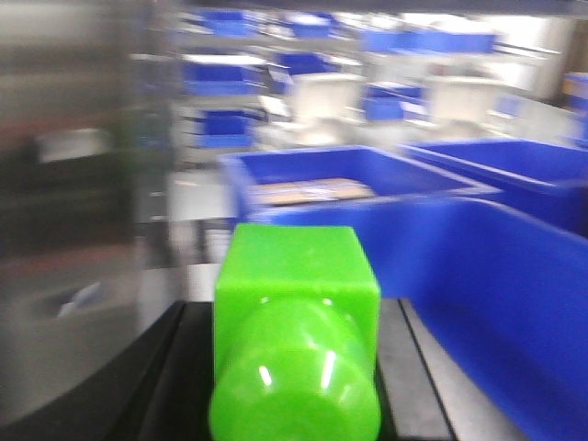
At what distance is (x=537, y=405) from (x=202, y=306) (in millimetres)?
489

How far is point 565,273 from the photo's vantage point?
484 millimetres

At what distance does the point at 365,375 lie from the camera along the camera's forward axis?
79mm

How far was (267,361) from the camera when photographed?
7.7cm

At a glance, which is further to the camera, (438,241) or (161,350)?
(438,241)

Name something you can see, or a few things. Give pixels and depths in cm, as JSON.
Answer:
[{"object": "green block", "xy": [294, 261], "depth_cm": 9.9}, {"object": "blue bin", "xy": [496, 275], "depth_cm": 58.0}]

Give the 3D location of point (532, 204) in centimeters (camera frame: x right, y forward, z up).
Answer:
(39.5, 72.0, -0.6)

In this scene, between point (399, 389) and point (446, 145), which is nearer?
point (399, 389)

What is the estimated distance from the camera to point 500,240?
574 millimetres

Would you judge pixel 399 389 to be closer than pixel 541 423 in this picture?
Yes

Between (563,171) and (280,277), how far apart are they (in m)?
1.09

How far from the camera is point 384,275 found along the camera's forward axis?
0.60 m

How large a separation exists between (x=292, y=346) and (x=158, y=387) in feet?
0.09

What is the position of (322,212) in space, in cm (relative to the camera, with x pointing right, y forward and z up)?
(4.9, 56.3, -1.5)

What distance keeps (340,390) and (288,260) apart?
3.1 centimetres

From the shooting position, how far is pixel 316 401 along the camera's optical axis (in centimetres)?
7.5

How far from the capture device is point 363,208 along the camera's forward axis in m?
0.59

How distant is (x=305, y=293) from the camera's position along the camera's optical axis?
0.291 ft
